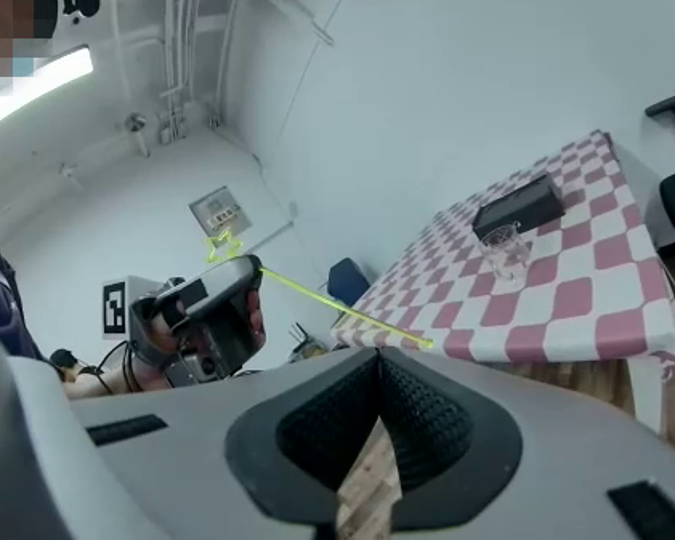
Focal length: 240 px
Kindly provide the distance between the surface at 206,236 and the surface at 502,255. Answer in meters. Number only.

2.62

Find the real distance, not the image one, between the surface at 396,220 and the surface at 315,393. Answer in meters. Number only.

1.73

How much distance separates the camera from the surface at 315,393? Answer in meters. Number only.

0.08

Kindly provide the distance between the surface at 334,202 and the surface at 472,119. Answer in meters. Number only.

1.38

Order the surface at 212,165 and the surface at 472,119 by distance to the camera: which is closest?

surface at 472,119

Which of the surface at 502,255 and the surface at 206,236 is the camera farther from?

surface at 206,236

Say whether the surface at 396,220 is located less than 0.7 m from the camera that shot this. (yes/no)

no

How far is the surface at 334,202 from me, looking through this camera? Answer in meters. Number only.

2.09

